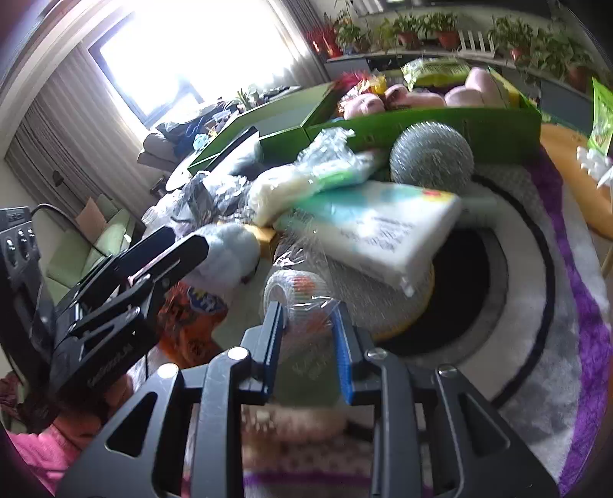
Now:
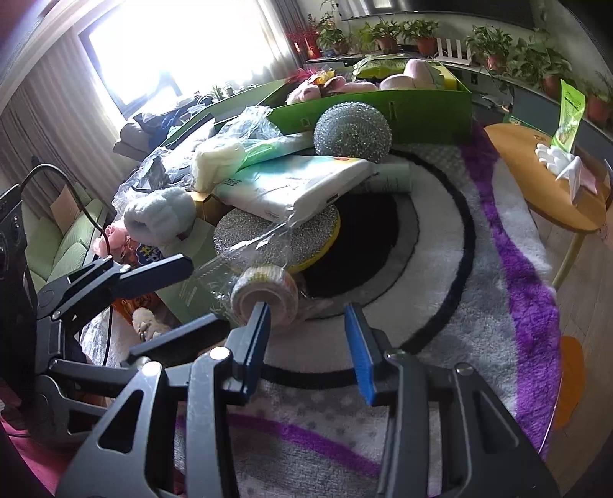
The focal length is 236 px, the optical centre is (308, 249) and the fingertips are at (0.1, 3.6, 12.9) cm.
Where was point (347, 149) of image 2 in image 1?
[428, 177]
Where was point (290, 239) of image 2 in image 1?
[389, 293]
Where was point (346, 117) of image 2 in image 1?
[431, 142]
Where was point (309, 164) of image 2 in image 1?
[395, 198]
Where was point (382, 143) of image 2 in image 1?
[465, 171]
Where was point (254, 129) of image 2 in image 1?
[329, 156]
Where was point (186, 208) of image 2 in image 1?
[249, 250]
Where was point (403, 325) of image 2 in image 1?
[497, 377]
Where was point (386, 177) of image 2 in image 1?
[476, 214]
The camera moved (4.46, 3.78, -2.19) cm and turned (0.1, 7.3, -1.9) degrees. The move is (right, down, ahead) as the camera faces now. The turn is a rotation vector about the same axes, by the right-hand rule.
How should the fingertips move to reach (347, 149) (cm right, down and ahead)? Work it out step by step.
In image 1: (428, 177)
Lens distortion: too large to triangulate
Depth ≈ 20.5 cm
Right of the camera ≈ 3.7 cm
Down from the camera ≈ -9.4 cm
From the fingertips = (right, down, depth) − fingertips = (3.7, -9.4, 20.5) − (0.1, 3.6, 12.9) = (3.6, -13.0, 7.6) cm
Would the fingertips close on that exact spot? no
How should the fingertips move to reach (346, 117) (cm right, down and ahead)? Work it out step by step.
In image 1: (431, 142)
Lens distortion: too large to triangulate
Depth ≈ 18.6 cm
Right of the camera ≈ 3.4 cm
Down from the camera ≈ -11.9 cm
From the fingertips = (right, down, depth) − fingertips = (3.4, -11.9, 18.6) − (0.1, 3.6, 12.9) = (3.3, -15.5, 5.7) cm
Would the fingertips close on that exact spot? no
